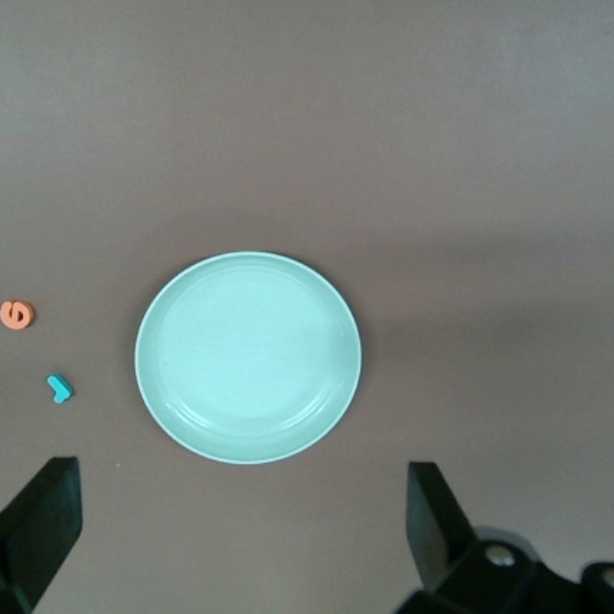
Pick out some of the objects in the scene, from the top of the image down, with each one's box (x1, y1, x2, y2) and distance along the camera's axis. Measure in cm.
1. turquoise plate: [135, 252, 362, 464]; 51.1 cm
2. blue plastic letter: [48, 373, 74, 404]; 50.5 cm

